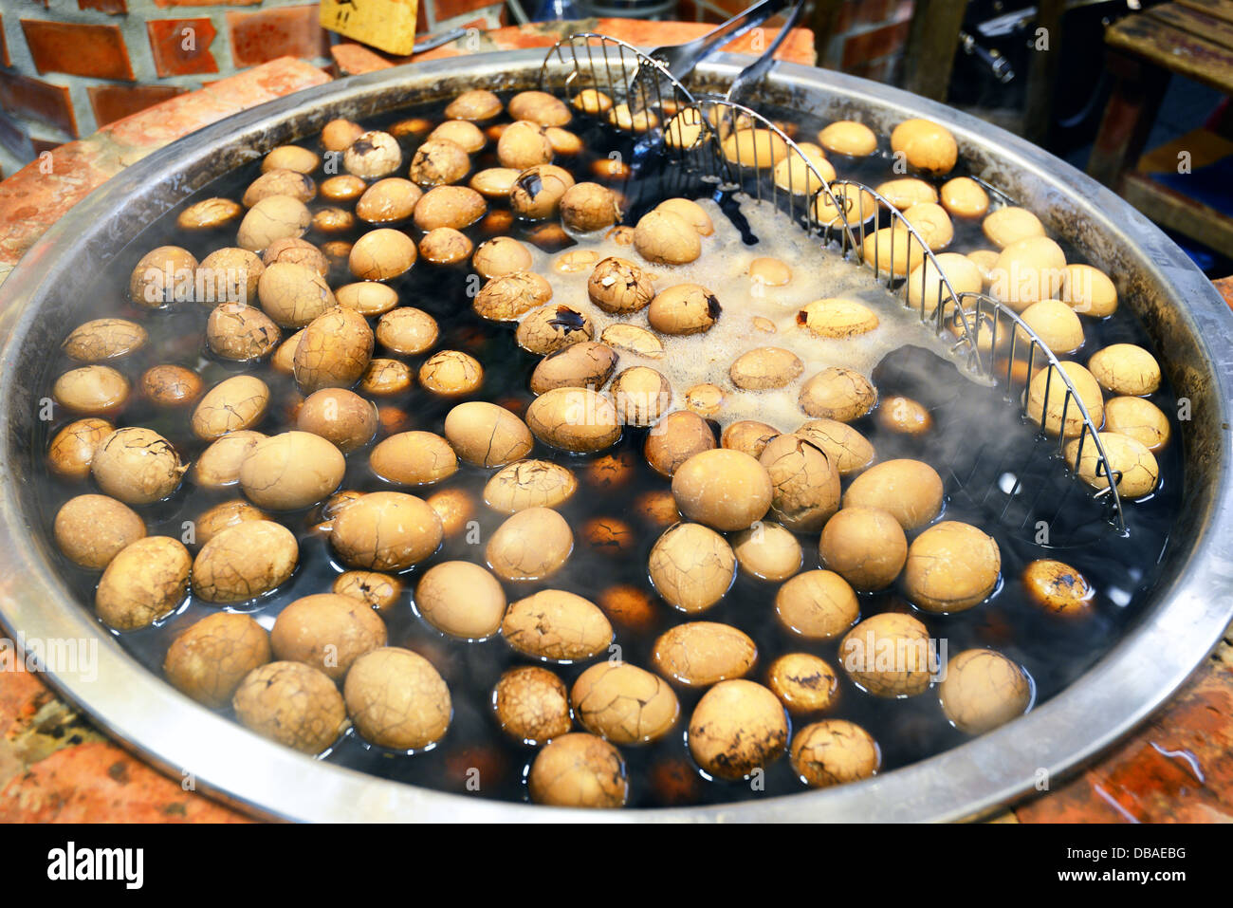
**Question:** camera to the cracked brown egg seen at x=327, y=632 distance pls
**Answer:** ~56.3 cm

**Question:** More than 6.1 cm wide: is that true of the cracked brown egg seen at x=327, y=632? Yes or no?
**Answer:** No

